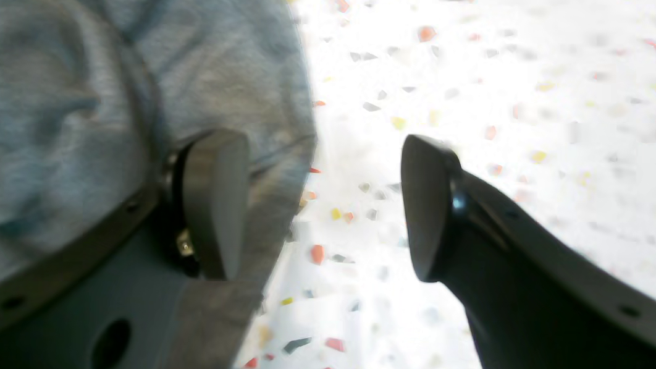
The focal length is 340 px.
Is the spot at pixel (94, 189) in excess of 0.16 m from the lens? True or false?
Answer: true
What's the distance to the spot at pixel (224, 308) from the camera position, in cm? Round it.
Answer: about 22 cm
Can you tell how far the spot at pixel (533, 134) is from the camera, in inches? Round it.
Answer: about 9 in
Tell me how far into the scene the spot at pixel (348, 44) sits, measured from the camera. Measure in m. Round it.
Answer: about 0.24 m
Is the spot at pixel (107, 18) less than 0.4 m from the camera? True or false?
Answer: true
